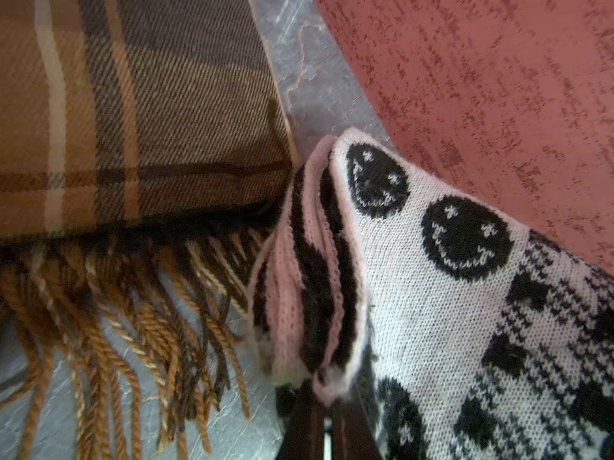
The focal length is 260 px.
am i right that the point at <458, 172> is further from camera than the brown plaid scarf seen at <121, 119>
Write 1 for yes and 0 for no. 1
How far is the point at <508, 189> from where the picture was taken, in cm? About 35.3 centimeters.
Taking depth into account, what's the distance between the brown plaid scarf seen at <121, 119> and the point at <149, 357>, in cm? About 13.8 centimeters.
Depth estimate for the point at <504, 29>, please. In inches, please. About 11.1 inches.
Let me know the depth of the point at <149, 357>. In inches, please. About 6.5 inches.
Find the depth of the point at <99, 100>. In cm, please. About 16.6 centimeters.
